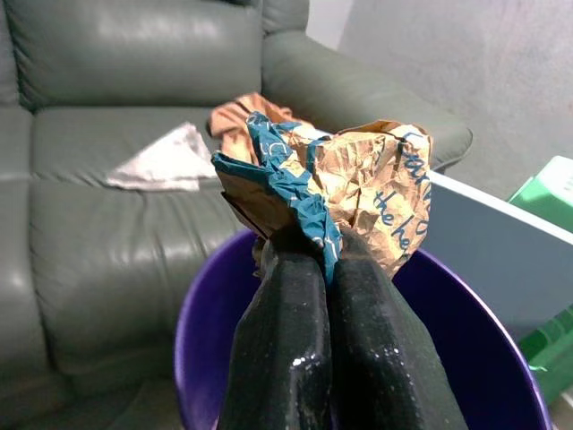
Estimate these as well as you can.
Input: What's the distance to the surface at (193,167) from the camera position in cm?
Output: 65.4 cm.
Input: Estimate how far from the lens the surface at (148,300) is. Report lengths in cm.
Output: 46.5 cm.
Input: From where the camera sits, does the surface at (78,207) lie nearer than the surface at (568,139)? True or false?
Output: True.
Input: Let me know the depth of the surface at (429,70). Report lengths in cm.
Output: 113.1 cm.
